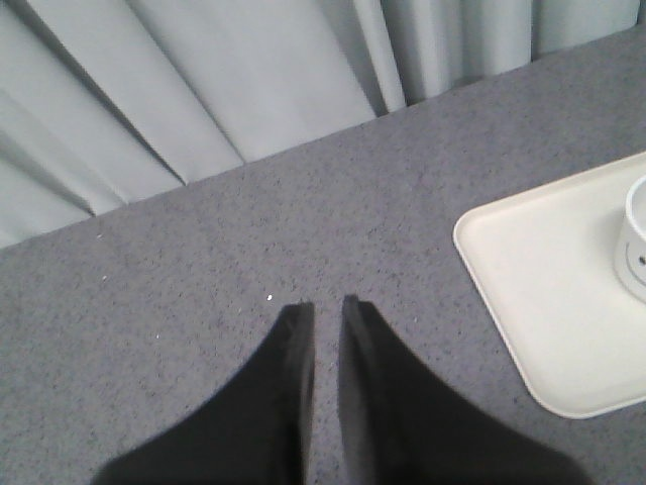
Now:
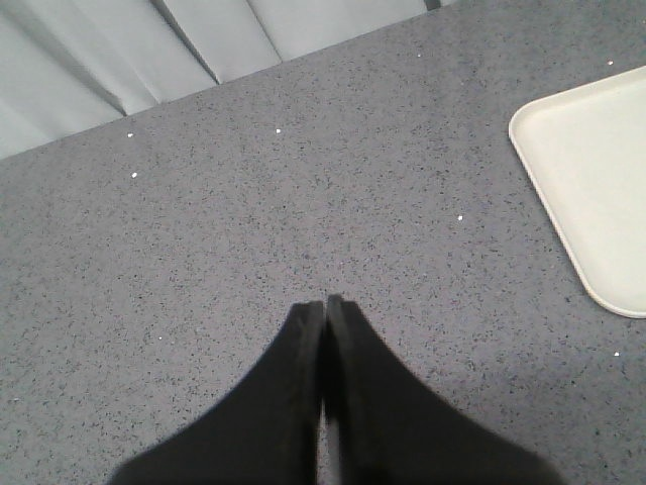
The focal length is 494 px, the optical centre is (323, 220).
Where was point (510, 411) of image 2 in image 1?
out of view
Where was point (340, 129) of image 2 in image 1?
[302, 231]
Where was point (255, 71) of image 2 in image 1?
[221, 172]
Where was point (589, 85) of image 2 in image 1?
[520, 194]
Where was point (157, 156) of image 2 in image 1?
[126, 258]
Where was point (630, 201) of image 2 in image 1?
[562, 304]
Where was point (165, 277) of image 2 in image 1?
[135, 386]
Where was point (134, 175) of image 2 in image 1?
[104, 277]
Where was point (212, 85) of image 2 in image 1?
[178, 186]
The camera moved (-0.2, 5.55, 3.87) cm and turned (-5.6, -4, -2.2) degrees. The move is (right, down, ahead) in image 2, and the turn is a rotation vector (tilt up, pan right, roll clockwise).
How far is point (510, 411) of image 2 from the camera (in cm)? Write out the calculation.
In image 1: out of view, so can't triangulate
Depth by eye ≈ 34.3 cm
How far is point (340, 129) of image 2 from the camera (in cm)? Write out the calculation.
In image 1: (302, 231)
Lens distortion: small
With the camera's turn undone = (302, 231) rotated by (5.6, 4, 2.2) degrees = (337, 182)
Parallax in y = 182 - 129 = 53 px
Pixels from centre = 182 - 220 = -38 px
Depth = (focal length * move down - pixels from centre * move ahead) / parallax = (494 * 5.55 - (-38) * 3.87) / 53 = (2741.7 - (-147.06)) / 53 = 2888.76 / 53 = 54.5 cm
